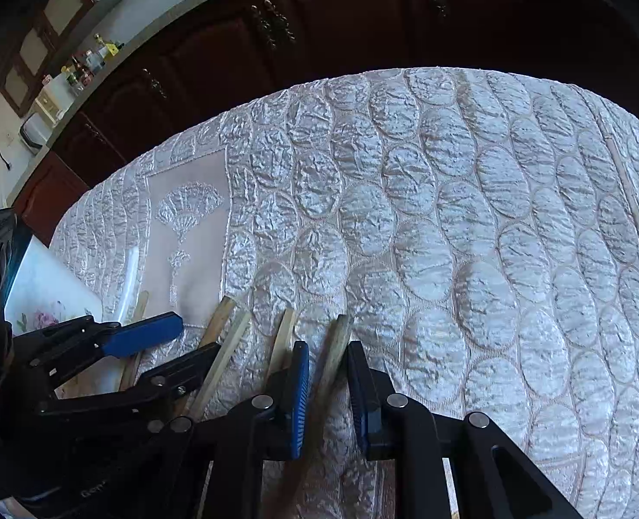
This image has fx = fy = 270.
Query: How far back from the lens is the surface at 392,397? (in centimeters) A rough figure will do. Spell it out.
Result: Eight centimetres.
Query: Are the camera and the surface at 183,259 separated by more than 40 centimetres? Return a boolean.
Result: False
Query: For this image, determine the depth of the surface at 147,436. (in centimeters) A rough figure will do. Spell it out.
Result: Six centimetres.
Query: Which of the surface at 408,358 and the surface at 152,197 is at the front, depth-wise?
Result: The surface at 408,358.
